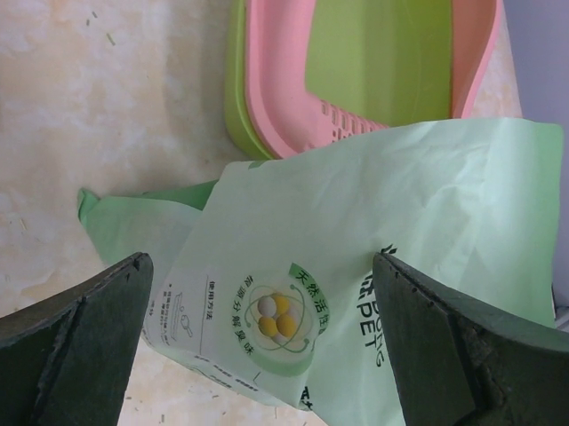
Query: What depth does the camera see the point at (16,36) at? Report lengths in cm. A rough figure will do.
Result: Around 29 cm.
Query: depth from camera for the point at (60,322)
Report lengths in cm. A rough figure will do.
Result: About 8 cm.
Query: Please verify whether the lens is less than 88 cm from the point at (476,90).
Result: Yes
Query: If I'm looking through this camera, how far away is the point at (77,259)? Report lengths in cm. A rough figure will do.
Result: Roughly 31 cm from the viewpoint.
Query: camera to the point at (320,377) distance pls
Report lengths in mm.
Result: Maybe 161 mm.
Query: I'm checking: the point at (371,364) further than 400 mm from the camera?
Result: No
